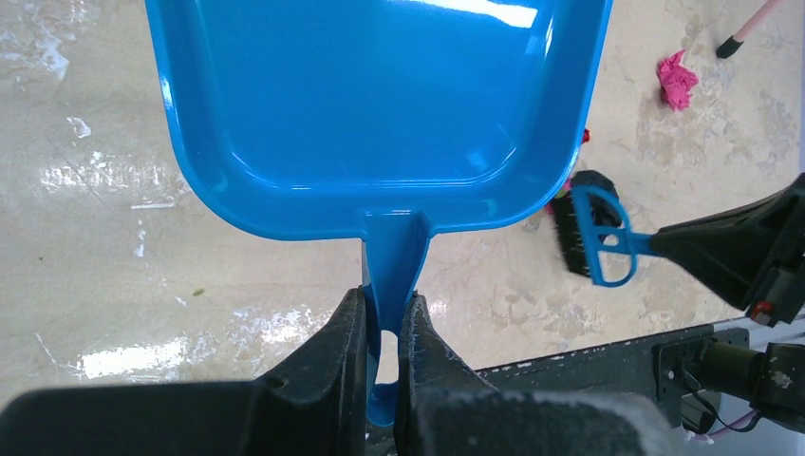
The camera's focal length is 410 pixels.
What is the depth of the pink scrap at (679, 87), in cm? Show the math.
Actual span ~ 6.3 cm
Edges: (666, 59), (688, 105)
Apparent span = sqrt((688 - 666)**2 + (105 - 59)**2) = 51 px
Distance = focal length * actual span / apparent span = 410 * 6.3 / 51 = 50.6 cm
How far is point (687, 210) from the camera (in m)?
0.535
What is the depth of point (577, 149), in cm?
12.4
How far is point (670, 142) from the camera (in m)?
0.515
